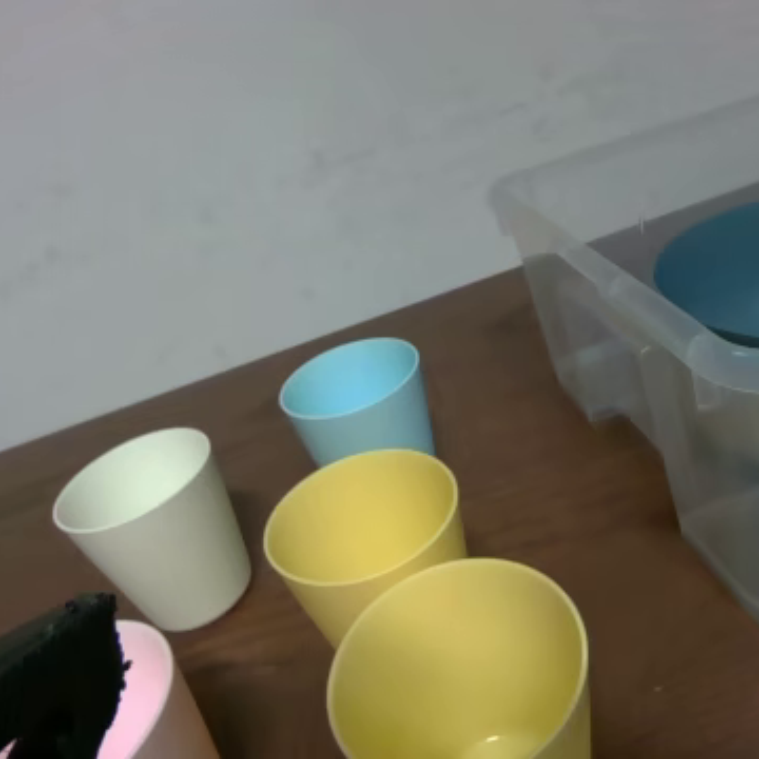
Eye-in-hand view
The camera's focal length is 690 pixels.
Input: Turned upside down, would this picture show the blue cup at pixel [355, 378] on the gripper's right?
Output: Yes
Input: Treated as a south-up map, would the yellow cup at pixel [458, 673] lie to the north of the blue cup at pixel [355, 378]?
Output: Yes
